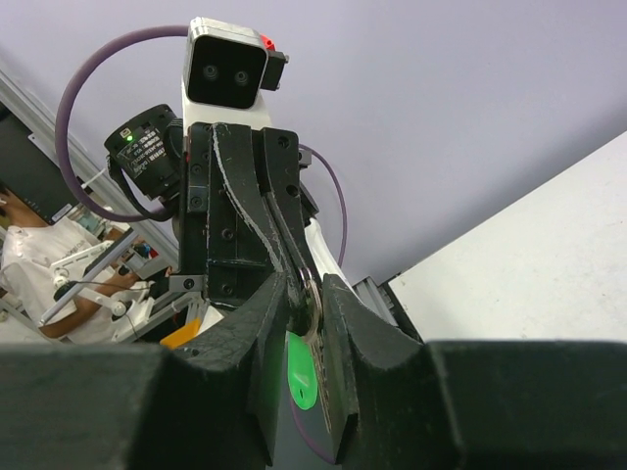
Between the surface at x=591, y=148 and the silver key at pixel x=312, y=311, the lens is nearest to the silver key at pixel x=312, y=311.
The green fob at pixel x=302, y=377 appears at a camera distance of 6.5 inches.
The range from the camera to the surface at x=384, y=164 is 31.2 inches.
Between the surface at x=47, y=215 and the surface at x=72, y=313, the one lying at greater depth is the surface at x=72, y=313.
